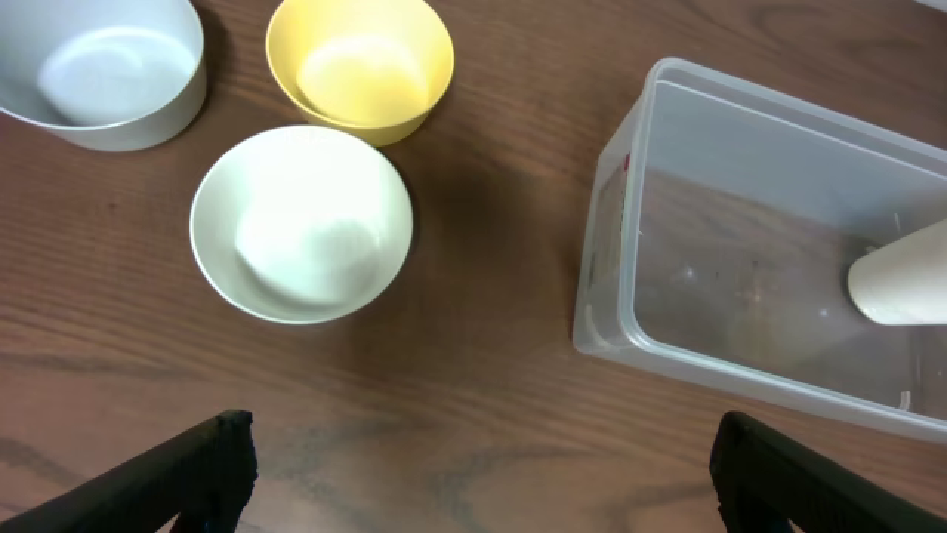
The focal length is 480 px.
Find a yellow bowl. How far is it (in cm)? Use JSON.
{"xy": [360, 52], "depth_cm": 35.9}
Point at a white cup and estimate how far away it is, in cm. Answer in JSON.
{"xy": [898, 274], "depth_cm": 33.4}
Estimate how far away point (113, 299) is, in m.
0.28
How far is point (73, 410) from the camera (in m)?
0.26
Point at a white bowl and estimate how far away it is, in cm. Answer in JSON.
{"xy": [301, 212], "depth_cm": 31.2}
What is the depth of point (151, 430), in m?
0.27
